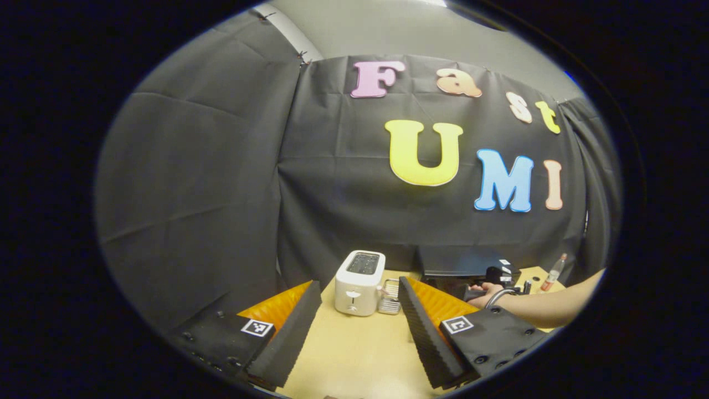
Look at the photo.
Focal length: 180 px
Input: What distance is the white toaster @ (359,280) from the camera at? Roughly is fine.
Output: Depth: 0.44 metres.
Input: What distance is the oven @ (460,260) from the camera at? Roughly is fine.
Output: Depth: 0.47 metres.
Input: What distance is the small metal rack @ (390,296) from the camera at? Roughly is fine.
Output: Depth: 0.46 metres.
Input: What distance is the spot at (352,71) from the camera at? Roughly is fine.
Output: Depth: 0.71 metres.
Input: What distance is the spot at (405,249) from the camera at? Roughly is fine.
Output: Depth: 0.75 metres.
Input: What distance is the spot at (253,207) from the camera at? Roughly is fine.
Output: Depth: 0.61 metres.
